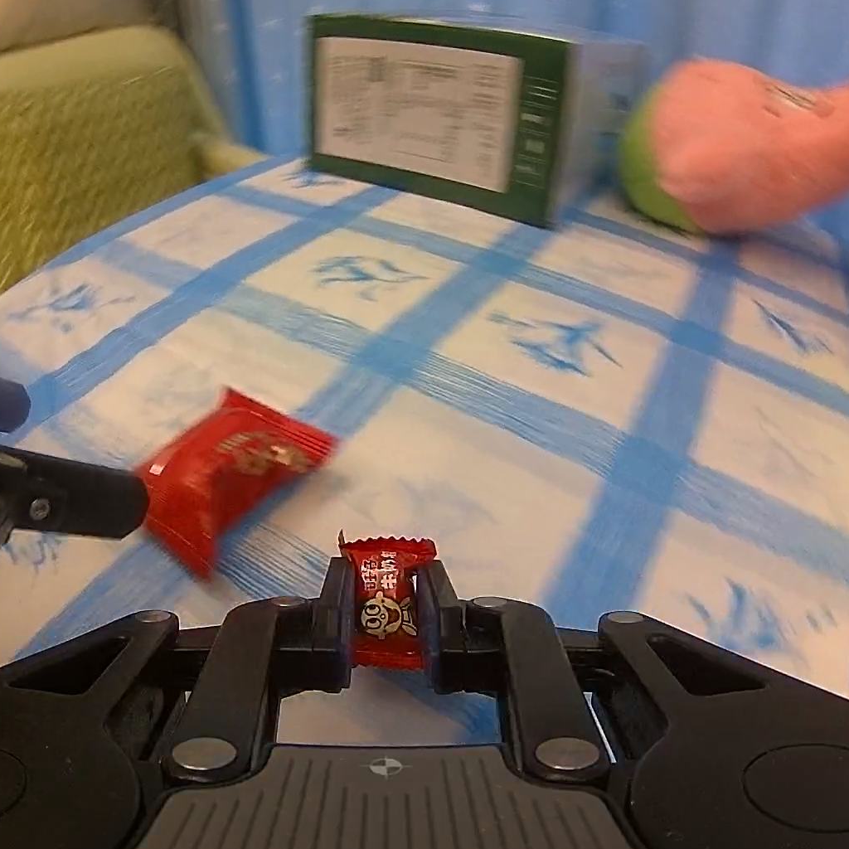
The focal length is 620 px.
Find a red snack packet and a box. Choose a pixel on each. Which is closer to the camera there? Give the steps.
Red snack packet: at (245, 449), depth ~ 19.0 cm
Box: at (503, 120), depth ~ 34.8 cm
Depths: 19.0 < 34.8
Closer: red snack packet
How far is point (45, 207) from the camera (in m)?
0.872
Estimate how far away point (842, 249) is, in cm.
41.0
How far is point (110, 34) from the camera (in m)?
0.962
